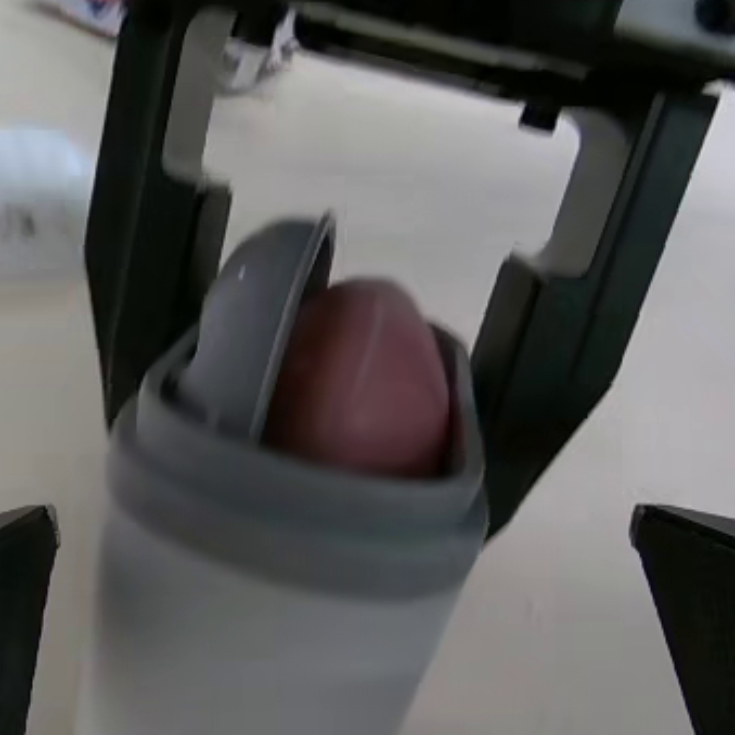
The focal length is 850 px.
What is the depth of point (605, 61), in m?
0.100
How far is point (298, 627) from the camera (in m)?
0.091
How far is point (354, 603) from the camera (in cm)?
9.0
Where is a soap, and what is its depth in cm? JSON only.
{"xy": [358, 402], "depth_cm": 9.5}
